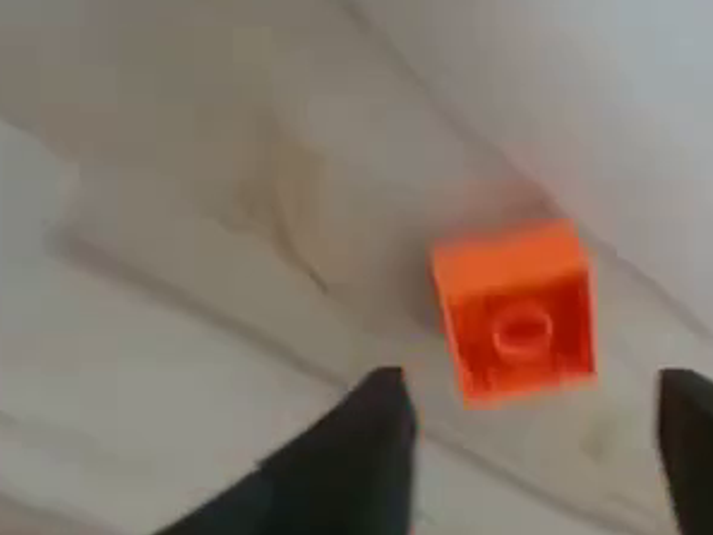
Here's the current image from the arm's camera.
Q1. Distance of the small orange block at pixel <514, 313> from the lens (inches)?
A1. 6.7 in

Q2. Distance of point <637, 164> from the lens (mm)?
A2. 173 mm

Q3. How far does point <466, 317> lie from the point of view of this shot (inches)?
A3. 6.7 in

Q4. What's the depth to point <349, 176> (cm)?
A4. 17.2 cm

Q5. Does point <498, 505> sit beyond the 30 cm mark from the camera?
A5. no

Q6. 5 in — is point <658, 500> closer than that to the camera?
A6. no

